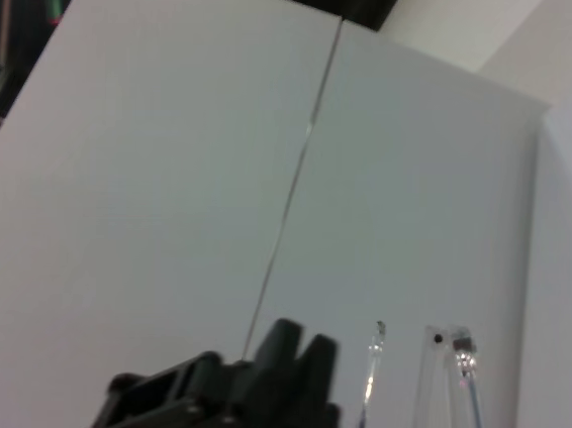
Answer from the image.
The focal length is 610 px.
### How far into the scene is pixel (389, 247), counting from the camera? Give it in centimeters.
78.1 cm

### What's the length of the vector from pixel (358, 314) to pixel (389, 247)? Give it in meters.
0.097 m

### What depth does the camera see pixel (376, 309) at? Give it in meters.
0.756 m

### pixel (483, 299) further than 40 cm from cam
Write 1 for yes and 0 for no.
1

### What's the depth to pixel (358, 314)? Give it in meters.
0.751 m

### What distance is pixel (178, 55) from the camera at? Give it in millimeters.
830 mm

